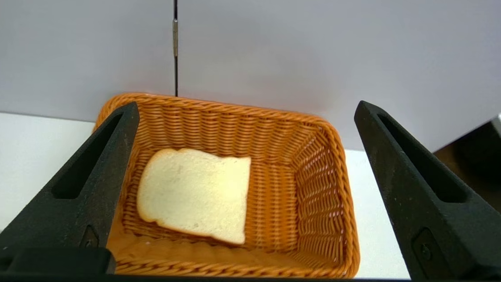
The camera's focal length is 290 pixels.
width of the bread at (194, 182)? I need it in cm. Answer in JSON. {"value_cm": 13.3}
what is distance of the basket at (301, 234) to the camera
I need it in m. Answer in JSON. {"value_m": 0.364}
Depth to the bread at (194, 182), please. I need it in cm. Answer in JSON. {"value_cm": 36.4}
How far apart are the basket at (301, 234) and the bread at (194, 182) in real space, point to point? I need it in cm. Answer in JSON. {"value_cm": 15.0}
